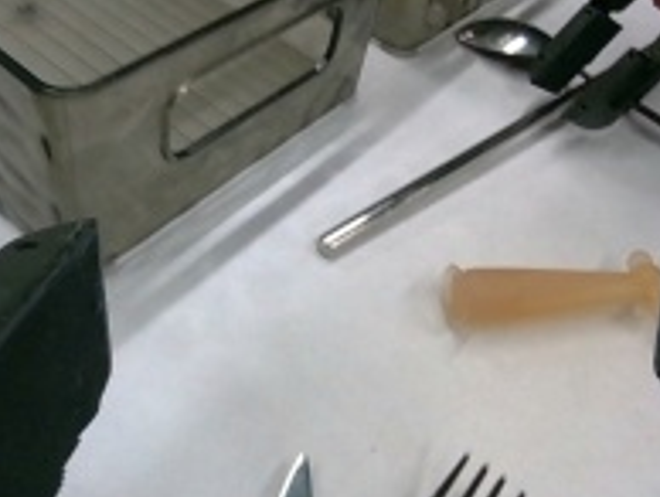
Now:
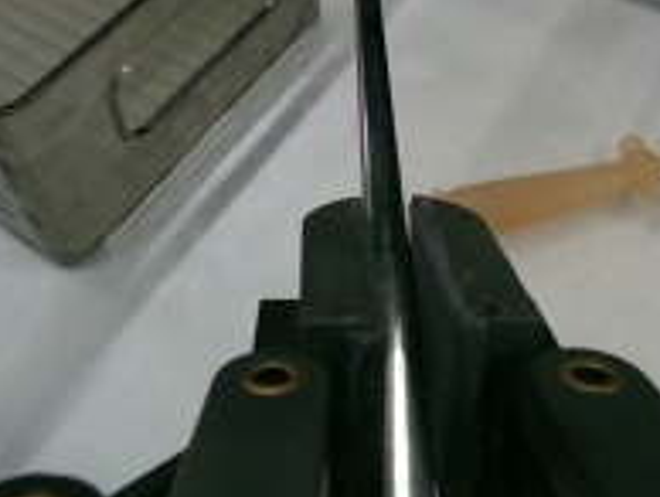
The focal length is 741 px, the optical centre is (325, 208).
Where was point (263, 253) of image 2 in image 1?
[273, 299]
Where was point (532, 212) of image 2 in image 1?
[539, 305]
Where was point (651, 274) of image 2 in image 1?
[648, 385]
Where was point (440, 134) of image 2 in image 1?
[457, 220]
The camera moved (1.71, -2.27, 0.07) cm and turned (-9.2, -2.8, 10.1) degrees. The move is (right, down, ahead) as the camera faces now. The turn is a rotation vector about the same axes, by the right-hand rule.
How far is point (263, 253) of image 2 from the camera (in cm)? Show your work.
Same point in image 1: (273, 299)
Lens distortion: small
With the camera's turn undone = (273, 299) rotated by (9.2, 2.8, -10.1) degrees = (316, 185)
Disparity in y = 185 - 253 = -68 px
Pixels from centre = 185 - 208 = -23 px
Depth = (focal length * move down - pixels from centre * move ahead) / disparity = (741 * (-2.27) - (-23) * 0.07) / (-68) = (-1682.07 - (-1.61)) / (-68) = -1680.46 / (-68) = 24.7 cm
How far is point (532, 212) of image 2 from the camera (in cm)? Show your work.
Same point in image 1: (539, 305)
Lens distortion: small
With the camera's turn undone = (539, 305) rotated by (9.2, 2.8, -10.1) degrees = (581, 144)
Disparity in y = 144 - 212 = -68 px
Pixels from centre = 144 - 208 = -64 px
Depth = (focal length * move down - pixels from centre * move ahead) / disparity = (741 * (-2.27) - (-64) * 0.07) / (-68) = (-1682.07 - (-4.48)) / (-68) = -1677.59 / (-68) = 24.7 cm
